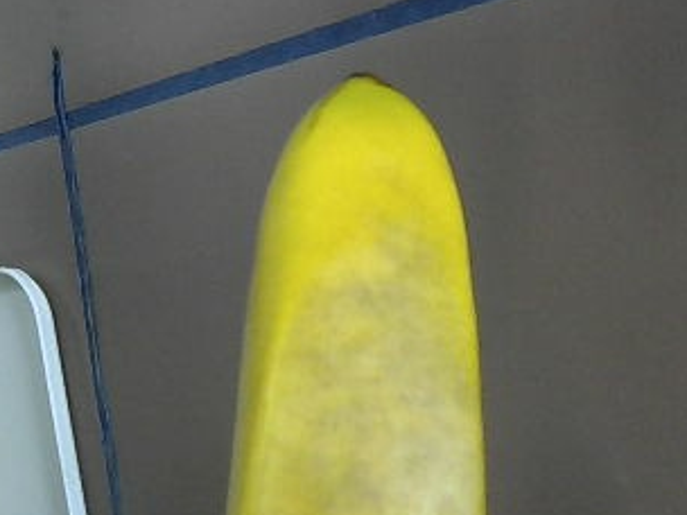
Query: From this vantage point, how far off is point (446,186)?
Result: 0.156 meters
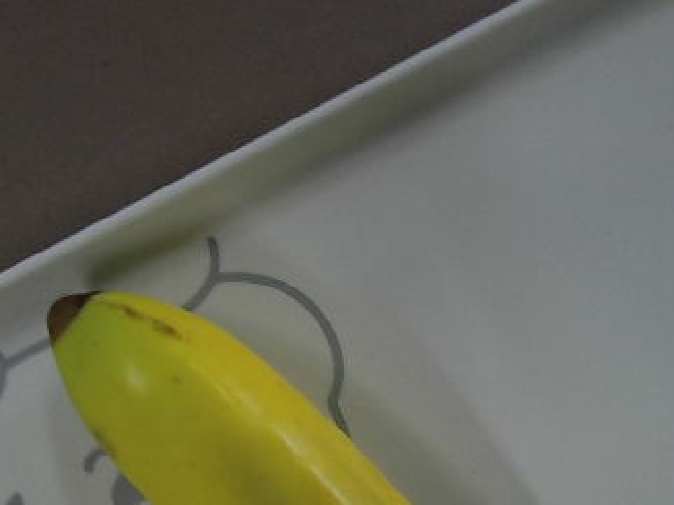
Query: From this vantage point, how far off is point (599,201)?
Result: 0.214 meters
